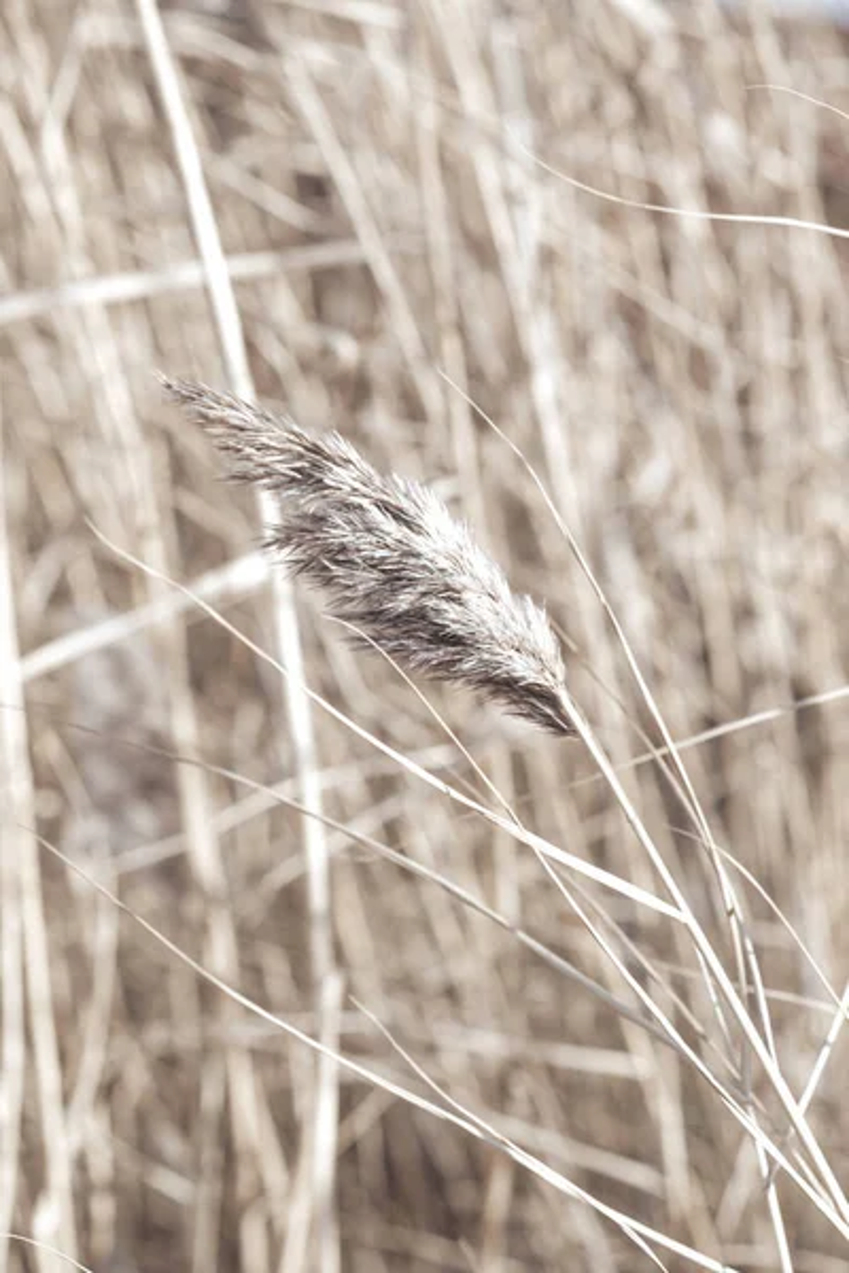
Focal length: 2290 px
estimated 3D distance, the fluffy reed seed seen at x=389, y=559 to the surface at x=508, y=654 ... 5.1 cm
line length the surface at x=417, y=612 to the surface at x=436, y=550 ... 2.2 cm
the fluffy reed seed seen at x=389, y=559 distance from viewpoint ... 76.7 cm
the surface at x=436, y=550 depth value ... 77.0 cm
